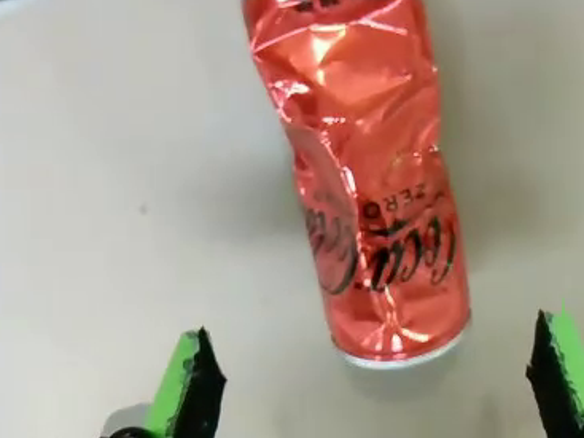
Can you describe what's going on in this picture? A crumpled red Coca-Cola Zero can lies on a plain, pale surface. Two gripper fingers in black and bright green show at the lower left and lower right edges, and nothing is held between them.
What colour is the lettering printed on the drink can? Black
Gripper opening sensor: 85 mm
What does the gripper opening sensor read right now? 85 mm
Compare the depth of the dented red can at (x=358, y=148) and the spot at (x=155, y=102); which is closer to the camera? The dented red can at (x=358, y=148).
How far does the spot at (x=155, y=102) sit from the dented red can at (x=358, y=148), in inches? 3.7 inches.
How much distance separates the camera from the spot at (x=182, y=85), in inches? 8.2 inches.
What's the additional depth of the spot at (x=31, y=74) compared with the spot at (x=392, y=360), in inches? 1.4 inches.
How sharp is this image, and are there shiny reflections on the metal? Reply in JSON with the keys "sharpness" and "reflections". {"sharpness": "slightly blurry", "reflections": true}
